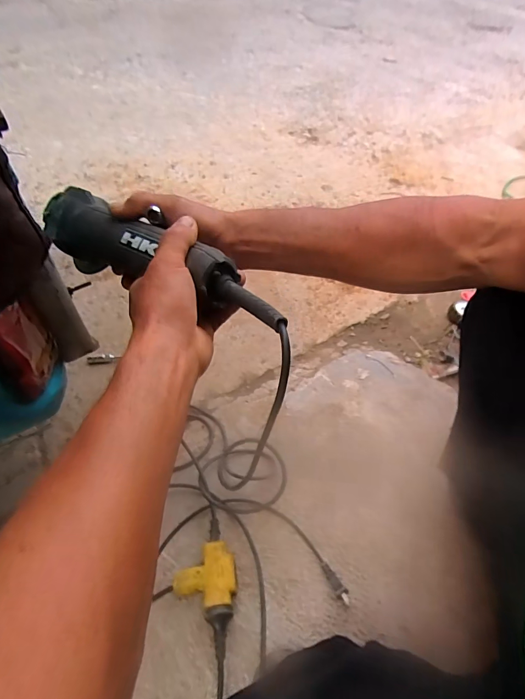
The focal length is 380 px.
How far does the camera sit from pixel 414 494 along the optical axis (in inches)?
25.12

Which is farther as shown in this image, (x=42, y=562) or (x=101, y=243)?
(x=101, y=243)

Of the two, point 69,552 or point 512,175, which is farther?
point 512,175

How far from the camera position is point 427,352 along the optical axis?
3.250ft

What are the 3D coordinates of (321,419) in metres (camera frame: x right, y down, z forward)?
(0.121, 0.143, 0.773)

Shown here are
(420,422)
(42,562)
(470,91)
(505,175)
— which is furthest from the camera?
(470,91)

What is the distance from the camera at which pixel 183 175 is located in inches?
55.07

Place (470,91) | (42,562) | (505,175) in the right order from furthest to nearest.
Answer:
(470,91) → (505,175) → (42,562)

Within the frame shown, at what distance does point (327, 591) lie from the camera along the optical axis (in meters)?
0.55

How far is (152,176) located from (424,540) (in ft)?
4.62

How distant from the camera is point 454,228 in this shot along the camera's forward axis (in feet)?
1.09

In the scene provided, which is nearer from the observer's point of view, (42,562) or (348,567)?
(42,562)

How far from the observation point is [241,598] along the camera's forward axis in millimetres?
539

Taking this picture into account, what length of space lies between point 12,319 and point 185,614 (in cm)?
45.7

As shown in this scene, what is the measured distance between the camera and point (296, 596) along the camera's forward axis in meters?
0.55

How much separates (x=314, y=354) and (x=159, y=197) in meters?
0.65

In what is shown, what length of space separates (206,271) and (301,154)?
1.49 meters

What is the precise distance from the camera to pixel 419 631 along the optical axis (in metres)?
0.52

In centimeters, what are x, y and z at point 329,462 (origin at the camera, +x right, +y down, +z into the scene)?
(12.1, 20.5, 68.3)

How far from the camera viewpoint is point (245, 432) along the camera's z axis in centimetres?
77.7

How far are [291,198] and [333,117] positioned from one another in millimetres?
762

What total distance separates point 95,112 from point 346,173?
1.17 m

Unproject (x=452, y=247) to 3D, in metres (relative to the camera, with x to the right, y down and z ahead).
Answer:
(0.170, -0.092, 0.338)
